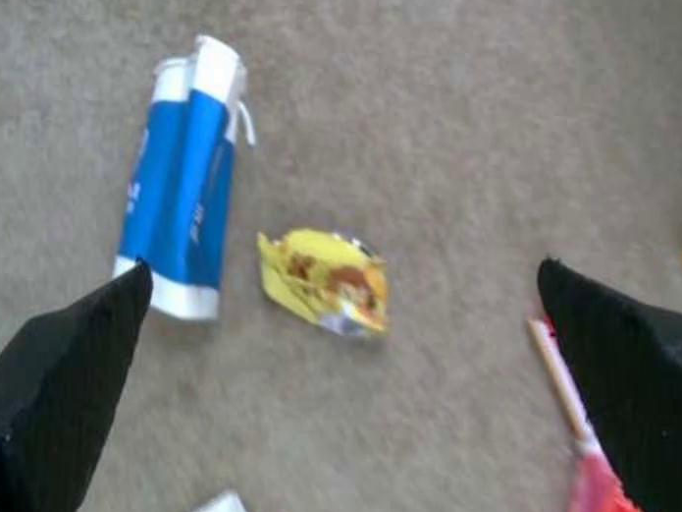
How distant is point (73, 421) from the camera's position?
81mm

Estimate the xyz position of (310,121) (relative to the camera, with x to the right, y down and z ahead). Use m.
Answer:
(-0.026, -0.081, 0.385)

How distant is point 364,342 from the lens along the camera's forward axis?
363 mm

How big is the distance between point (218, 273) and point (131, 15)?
6.38 inches

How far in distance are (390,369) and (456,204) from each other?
13.3cm

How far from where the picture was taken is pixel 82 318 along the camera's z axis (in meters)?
0.088

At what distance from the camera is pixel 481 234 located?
17.08 inches

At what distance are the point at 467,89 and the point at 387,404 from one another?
24.2 cm

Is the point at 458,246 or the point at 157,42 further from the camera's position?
the point at 458,246

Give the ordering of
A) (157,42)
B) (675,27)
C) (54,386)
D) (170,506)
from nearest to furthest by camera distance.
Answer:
(54,386) → (170,506) → (157,42) → (675,27)

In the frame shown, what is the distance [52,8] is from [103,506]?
0.251 metres

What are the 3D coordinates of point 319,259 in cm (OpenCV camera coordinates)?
(-1.6, 0.2, 33.9)

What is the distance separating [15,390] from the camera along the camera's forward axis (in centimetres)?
7.2

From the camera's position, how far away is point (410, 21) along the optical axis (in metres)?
0.453

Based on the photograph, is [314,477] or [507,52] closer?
[314,477]

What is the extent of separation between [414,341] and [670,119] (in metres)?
0.436

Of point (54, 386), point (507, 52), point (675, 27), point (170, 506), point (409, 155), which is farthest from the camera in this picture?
point (675, 27)

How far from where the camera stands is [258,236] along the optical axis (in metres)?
0.327

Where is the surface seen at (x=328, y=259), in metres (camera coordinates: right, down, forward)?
(-0.010, 0.002, 0.341)

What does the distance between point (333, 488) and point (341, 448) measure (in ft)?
0.071

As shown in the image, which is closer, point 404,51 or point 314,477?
point 314,477

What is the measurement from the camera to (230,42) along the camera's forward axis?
0.370 metres

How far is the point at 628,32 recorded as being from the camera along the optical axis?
601mm
